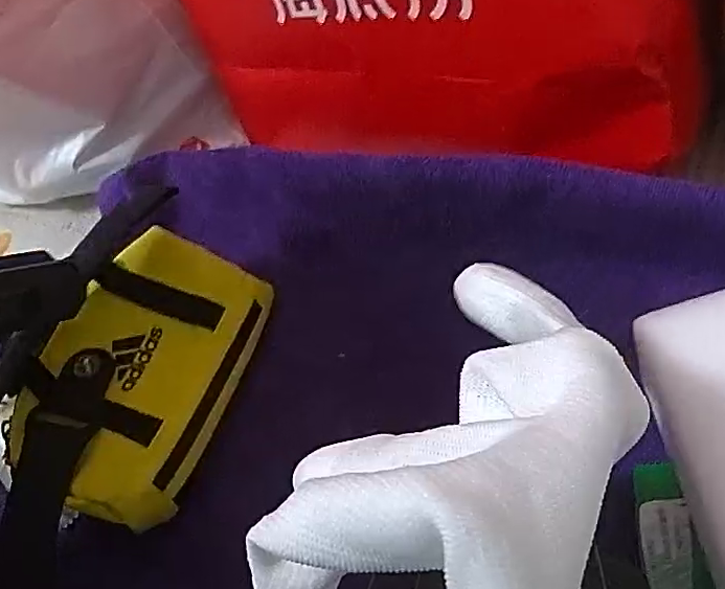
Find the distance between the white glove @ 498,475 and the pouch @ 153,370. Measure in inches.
6.1
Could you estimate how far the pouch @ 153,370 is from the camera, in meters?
0.212
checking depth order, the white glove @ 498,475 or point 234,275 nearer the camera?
white glove @ 498,475
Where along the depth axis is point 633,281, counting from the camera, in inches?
7.7
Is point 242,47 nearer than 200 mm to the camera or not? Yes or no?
No
